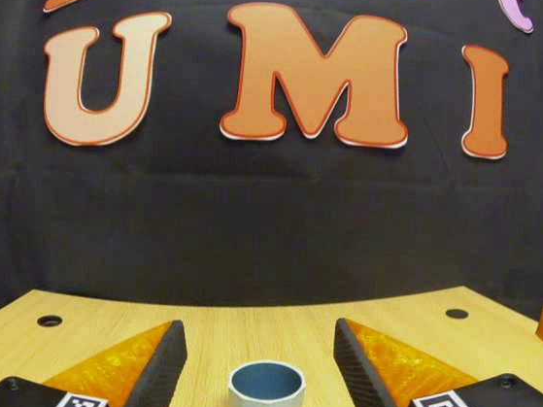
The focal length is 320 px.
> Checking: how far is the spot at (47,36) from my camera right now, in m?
Around 0.539 m.
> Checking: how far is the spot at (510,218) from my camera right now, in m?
The spot at (510,218) sits about 0.692 m away.
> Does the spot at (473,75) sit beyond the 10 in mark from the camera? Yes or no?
Yes
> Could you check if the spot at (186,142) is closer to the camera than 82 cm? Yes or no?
Yes
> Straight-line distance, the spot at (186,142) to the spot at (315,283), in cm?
45.3 cm
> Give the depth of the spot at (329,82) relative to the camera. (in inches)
The camera is 23.8 in from the spot at (329,82).
